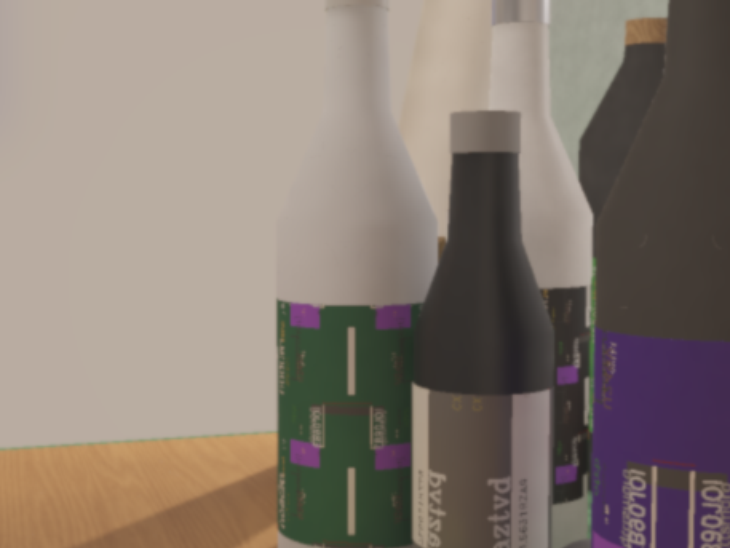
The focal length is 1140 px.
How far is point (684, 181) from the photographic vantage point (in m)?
0.372

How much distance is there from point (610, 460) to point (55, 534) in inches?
15.36

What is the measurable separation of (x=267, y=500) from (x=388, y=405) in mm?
260

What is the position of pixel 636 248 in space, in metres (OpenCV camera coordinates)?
(0.089, -0.008, 0.377)

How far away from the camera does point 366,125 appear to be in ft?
1.693

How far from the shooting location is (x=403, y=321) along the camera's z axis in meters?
0.509

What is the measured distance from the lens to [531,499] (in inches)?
18.70

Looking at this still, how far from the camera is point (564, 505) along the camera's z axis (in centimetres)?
58.5

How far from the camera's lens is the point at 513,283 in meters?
0.473

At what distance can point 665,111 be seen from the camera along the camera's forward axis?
387 millimetres

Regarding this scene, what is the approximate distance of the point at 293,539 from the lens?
523 millimetres

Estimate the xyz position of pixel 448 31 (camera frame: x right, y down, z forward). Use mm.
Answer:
(55, -162, 763)
